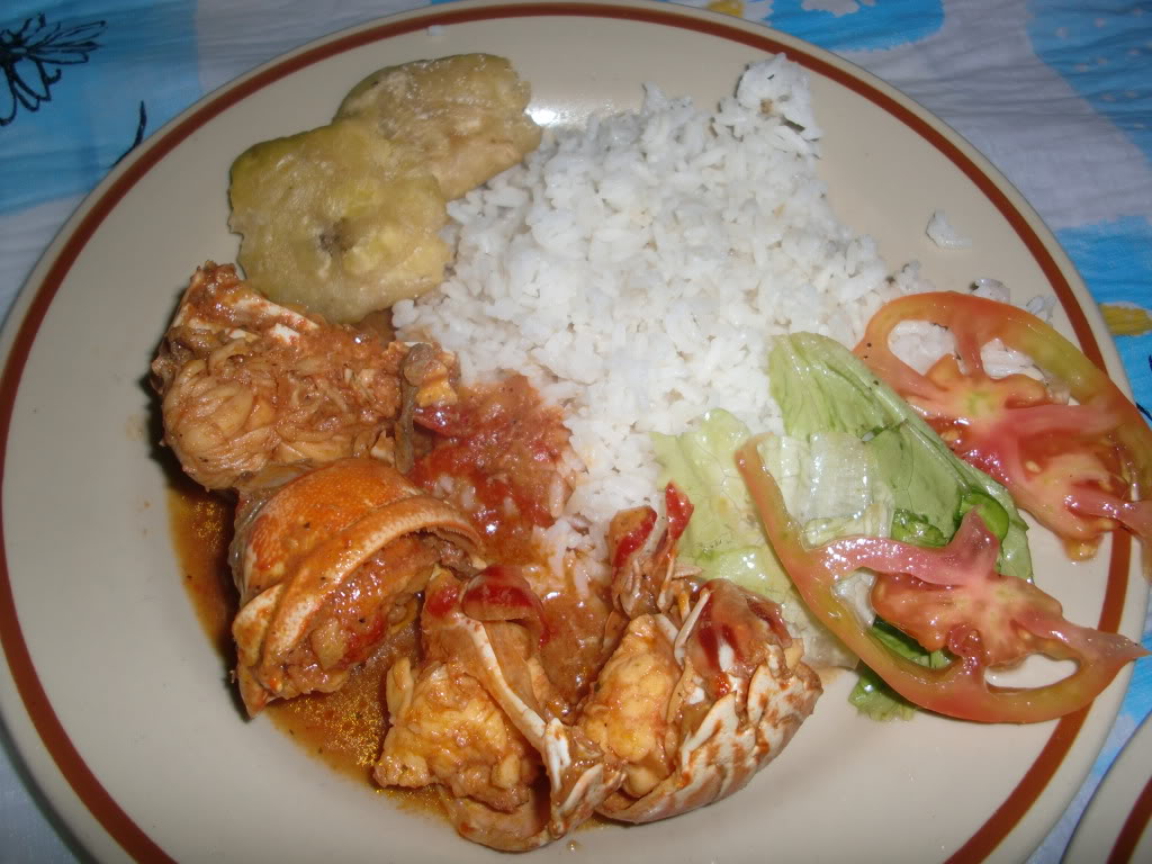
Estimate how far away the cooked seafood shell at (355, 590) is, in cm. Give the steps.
Endpoints: (337, 461), (337, 689)
Physical size ~ 4.8 cm
Size in the image = 689 - 461 = 228 px
Focal length ~ 1200 px
Depth = focal length * physical size / size in the image = 1200 * 4.8 / 228 = 25.3 cm
